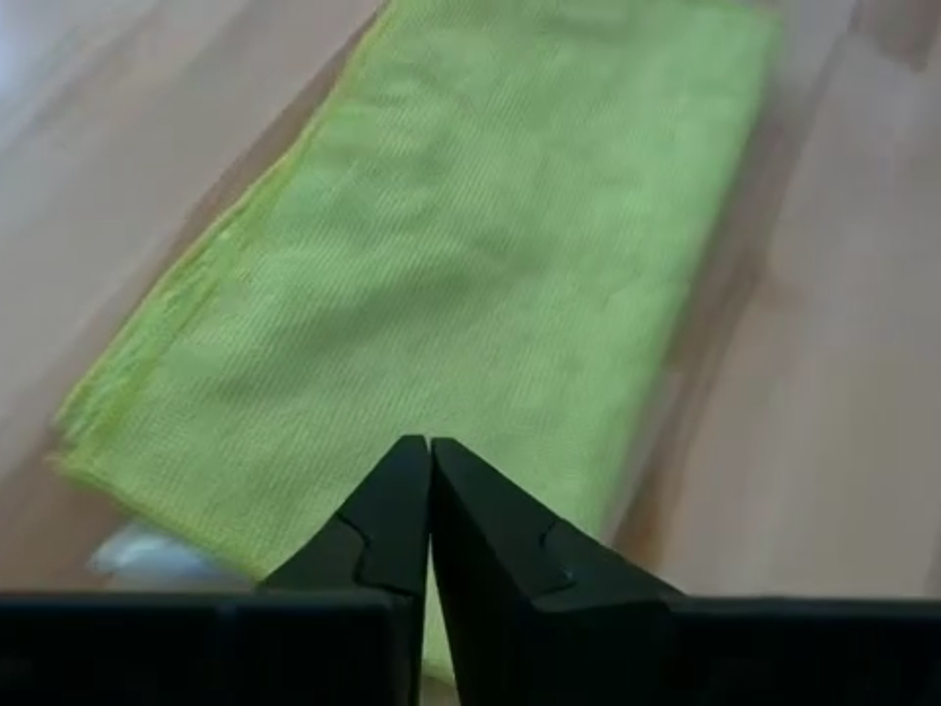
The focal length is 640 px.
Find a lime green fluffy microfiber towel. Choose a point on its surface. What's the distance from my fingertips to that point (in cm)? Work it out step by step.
Where the fingertips would meet: pixel (440, 470), depth ≈ 11.0 cm
Lime green fluffy microfiber towel: pixel (430, 291), depth ≈ 21.8 cm
Ahead = object depth − fingertip depth = 21.8 − 11.0 = 10.8 cm
Right of the fingertips ≈ 0.7 cm
Down from the fingertips ≈ -4.2 cm
Total distance = √(ahead² + right² + down²) = √(10.8² + 0.7² + (-4.2)²) = 11.6 cm
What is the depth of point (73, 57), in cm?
24.0
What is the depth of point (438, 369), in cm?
20.8
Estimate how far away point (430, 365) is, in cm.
20.8
